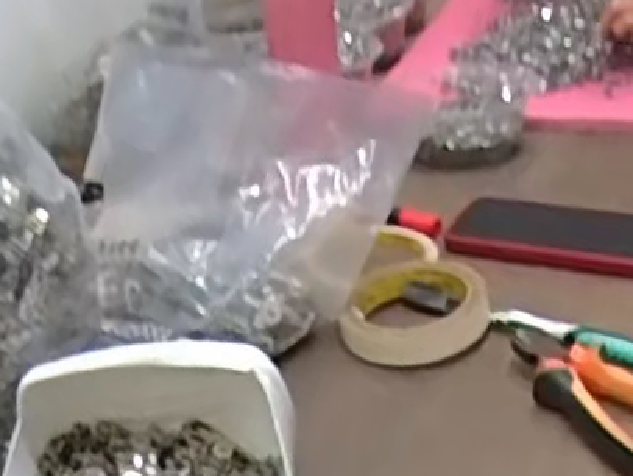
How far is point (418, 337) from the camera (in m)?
0.713
